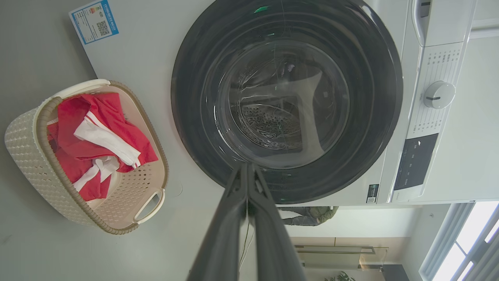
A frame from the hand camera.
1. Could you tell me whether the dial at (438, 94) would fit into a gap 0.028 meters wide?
nope
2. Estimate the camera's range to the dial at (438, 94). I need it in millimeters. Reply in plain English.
The estimated depth of the dial at (438, 94) from the camera is 295 millimeters.
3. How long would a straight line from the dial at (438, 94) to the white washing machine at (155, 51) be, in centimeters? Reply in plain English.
Between the dial at (438, 94) and the white washing machine at (155, 51), the distance is 46.5 centimeters.
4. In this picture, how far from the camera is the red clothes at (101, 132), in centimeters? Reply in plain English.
The range from the camera to the red clothes at (101, 132) is 29.6 centimeters.
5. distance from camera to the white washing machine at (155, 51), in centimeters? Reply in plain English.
The z-distance from the camera to the white washing machine at (155, 51) is 31.8 centimeters.
